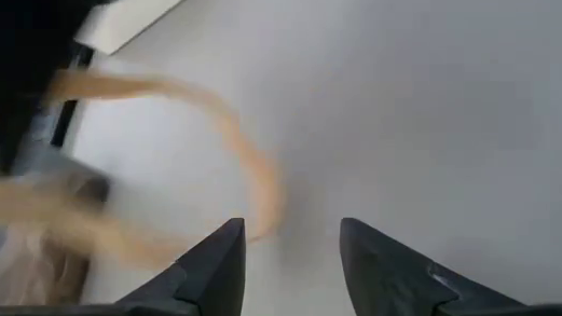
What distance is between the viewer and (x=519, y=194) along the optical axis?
144mm

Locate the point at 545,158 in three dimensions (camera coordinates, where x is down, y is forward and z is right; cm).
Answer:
(0.0, 14.4, 10.4)

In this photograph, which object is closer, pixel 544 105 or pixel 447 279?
pixel 447 279

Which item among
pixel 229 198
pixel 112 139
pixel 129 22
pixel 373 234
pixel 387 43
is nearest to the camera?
pixel 373 234

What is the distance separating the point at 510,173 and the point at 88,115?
0.43 m

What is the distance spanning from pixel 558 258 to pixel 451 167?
5.1cm

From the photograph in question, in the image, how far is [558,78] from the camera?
6.02 inches

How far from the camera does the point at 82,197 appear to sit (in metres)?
0.31

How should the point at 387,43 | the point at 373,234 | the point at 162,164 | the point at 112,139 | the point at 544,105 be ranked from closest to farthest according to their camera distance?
1. the point at 373,234
2. the point at 544,105
3. the point at 387,43
4. the point at 162,164
5. the point at 112,139

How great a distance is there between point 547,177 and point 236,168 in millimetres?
166

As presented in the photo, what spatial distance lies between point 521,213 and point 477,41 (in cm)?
8.7

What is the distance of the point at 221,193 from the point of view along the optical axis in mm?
238

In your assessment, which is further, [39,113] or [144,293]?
[39,113]

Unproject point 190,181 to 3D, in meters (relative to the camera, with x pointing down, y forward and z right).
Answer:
(0.018, 0.262, -0.069)

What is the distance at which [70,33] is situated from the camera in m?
0.12

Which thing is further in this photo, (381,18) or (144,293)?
(381,18)

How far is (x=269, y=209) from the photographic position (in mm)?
210

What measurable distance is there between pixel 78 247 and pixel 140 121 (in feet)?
0.43

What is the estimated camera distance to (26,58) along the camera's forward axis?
0.11 metres

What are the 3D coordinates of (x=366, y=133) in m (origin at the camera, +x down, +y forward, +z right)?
(-0.013, 0.194, 0.046)

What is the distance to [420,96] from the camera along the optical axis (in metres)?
0.18

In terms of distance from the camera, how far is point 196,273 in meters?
0.07

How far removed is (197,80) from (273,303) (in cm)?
20.3
